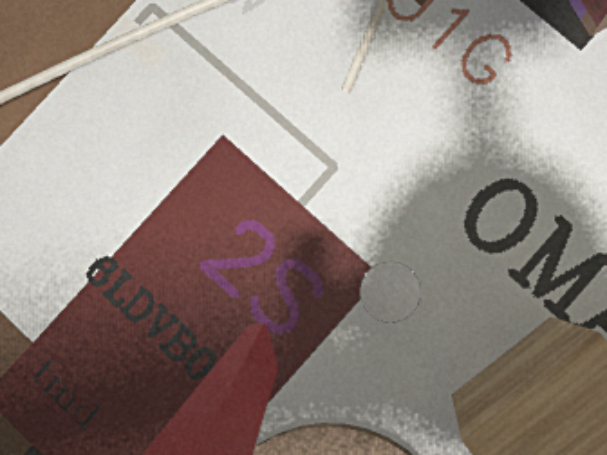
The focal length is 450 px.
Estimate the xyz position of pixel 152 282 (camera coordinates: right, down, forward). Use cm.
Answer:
(-4.9, 1.9, 17.4)

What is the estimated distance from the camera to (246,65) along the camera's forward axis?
17.3 cm

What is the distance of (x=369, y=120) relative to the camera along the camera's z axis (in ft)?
0.52

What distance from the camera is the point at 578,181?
138mm

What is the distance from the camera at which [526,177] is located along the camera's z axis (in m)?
0.14

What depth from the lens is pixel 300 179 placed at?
164mm

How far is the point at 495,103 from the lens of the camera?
0.15 m

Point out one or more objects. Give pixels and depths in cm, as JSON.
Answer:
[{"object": "block", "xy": [575, 445], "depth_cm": 9.4}]

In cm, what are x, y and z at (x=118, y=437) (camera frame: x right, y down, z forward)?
(-6.0, 7.2, 17.1)

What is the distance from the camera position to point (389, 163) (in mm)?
156

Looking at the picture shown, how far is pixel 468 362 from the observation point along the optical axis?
0.14 m
